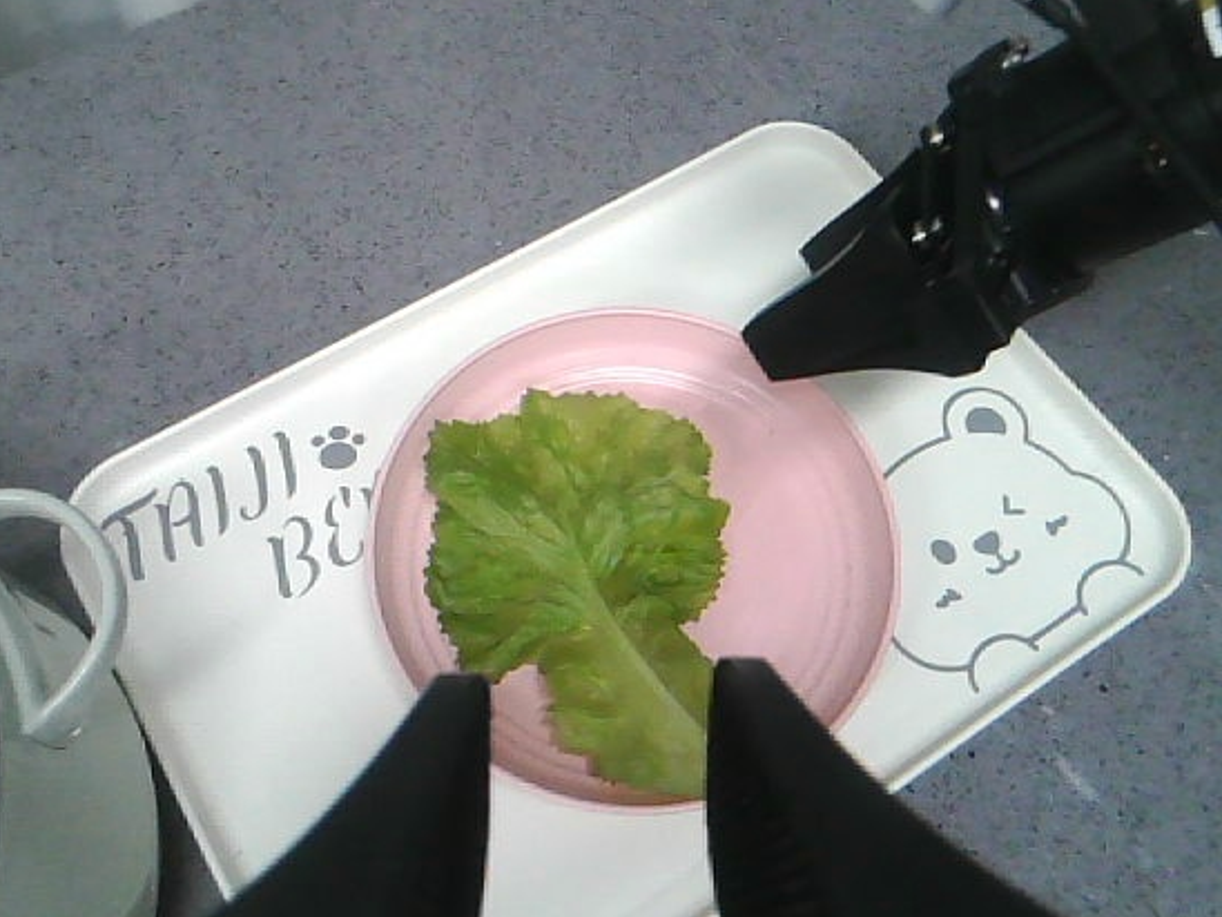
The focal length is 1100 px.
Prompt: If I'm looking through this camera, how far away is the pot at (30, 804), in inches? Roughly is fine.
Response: Approx. 11 in.

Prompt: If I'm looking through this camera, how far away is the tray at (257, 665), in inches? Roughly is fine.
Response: Approx. 16 in.

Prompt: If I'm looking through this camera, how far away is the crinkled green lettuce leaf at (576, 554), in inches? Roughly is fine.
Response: Approx. 16 in.

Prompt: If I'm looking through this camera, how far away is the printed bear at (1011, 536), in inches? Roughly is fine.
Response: Approx. 17 in.

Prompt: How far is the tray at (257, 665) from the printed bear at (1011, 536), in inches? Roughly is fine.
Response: Approx. 11 in.

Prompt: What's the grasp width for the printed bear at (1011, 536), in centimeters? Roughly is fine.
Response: Approx. 9 cm.

